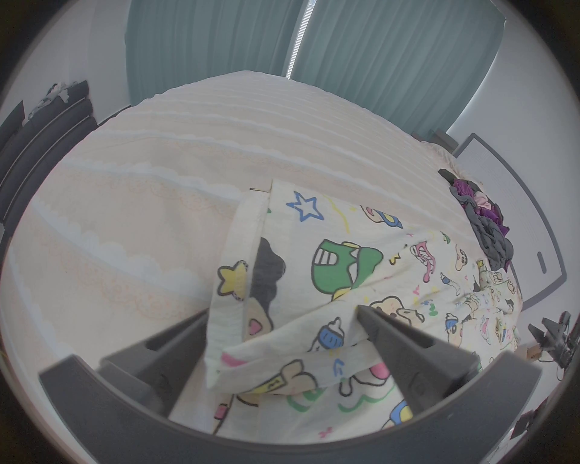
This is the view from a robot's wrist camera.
the spot at (378, 295) further than 0.22 m from cam
Answer yes or no.
no

Can you tell how far the spot at (199, 278) is from the camera in metres? Just the number.
0.079

Which of these two is further from the camera: the spot at (261, 172), the spot at (219, 205)?
spot at (261, 172)

Does the gap between the lens and the spot at (420, 243) exceed 0.2 m? Answer yes or no.
no

From where this photo was taken, how far away is the spot at (189, 215) in metres? Just the number.
0.098

Calculate the distance from the spot at (352, 112) to the spot at (199, 278). [metres] Just the number.
0.755

